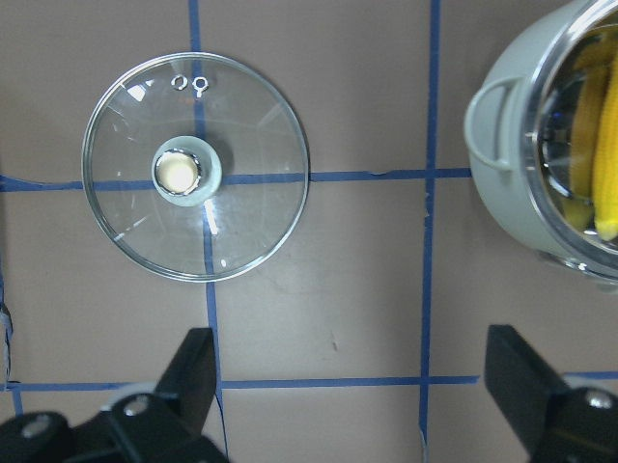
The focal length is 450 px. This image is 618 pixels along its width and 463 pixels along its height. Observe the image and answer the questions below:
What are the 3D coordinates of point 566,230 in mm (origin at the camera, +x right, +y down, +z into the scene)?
(192, 0, 347)

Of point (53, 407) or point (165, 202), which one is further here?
point (53, 407)

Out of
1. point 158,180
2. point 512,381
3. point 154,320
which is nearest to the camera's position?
point 512,381

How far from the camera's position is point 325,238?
0.487m

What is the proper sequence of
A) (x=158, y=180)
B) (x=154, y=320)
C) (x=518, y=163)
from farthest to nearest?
(x=154, y=320)
(x=158, y=180)
(x=518, y=163)

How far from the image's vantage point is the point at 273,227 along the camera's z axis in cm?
48.5

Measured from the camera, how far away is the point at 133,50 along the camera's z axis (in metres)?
0.456

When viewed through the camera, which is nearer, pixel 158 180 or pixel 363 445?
pixel 158 180

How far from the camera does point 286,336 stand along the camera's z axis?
1.663ft

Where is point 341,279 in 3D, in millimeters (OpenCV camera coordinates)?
(27, 54, 494)

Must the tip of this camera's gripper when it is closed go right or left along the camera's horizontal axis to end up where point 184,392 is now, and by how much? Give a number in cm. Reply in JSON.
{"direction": "left", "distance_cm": 4.5}

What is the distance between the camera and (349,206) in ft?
1.575

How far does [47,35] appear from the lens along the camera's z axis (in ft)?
1.492

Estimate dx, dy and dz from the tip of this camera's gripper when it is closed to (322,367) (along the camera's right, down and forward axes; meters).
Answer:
(-0.006, 0.118, 0.354)

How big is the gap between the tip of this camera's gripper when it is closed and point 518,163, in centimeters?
24.4

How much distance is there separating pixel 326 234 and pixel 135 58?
26.6cm

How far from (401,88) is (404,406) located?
1.158ft

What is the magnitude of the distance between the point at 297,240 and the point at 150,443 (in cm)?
40.4

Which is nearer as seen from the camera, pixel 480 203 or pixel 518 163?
pixel 518 163

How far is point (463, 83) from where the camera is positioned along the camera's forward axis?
1.495 feet

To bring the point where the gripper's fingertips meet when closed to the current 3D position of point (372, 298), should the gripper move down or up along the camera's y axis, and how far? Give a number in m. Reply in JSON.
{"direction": "down", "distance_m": 0.037}

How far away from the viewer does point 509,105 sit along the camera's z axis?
0.344 meters

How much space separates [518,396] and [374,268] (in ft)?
1.216

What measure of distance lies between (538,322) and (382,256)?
0.189m

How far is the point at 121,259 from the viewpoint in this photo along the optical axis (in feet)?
1.624

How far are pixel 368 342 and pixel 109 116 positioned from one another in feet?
1.210

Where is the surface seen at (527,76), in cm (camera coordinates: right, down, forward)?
(15.4, -11.3, 33.0)
